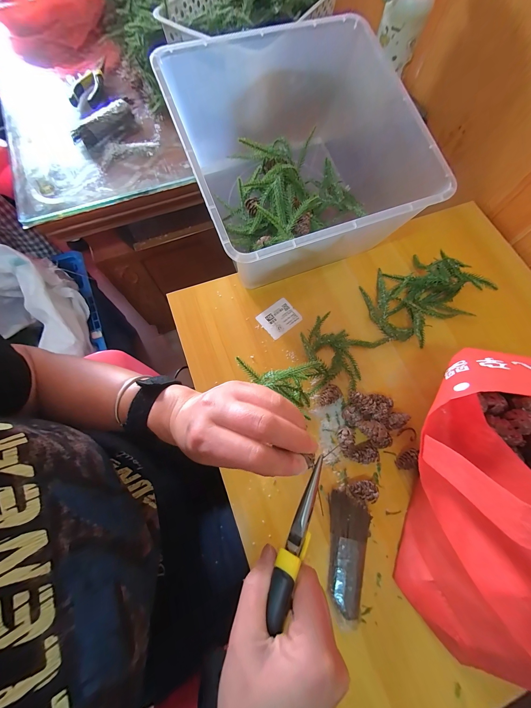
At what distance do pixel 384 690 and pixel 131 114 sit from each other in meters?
0.939

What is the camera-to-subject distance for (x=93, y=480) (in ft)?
0.617

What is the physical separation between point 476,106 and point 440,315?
39.4cm

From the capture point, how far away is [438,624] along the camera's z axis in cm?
26.0

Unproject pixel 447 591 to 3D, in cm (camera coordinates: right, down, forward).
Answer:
(17.9, 23.3, 25.2)

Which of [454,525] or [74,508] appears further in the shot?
[454,525]

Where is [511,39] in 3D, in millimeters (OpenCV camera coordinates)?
(378, -482, 395)

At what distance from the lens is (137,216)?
0.482 metres

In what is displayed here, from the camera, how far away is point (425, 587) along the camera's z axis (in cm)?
26.8

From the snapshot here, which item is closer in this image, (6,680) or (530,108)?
(6,680)

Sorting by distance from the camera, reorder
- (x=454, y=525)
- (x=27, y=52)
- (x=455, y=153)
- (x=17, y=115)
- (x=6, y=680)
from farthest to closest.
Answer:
(x=17, y=115), (x=27, y=52), (x=455, y=153), (x=454, y=525), (x=6, y=680)

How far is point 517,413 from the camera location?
249mm

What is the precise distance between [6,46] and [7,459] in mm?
945

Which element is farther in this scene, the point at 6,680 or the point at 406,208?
the point at 406,208

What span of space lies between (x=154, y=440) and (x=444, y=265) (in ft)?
1.588

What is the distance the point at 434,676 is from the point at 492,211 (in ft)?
2.272

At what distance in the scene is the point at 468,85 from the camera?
46.2cm

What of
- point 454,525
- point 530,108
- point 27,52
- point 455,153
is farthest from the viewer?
point 27,52

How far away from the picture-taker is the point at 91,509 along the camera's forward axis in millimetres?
178

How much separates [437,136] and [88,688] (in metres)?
0.887

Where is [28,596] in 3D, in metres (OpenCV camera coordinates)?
(-0.129, 0.132, 0.140)

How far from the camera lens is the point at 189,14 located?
45.8 cm

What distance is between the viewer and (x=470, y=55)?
0.446 m
